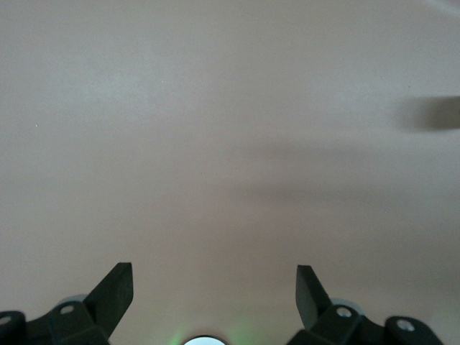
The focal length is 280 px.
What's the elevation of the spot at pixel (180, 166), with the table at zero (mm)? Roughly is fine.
It's 0mm up.

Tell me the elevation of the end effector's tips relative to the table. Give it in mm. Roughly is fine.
The drop is 481mm.

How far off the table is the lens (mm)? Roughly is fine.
The camera is at 629mm.

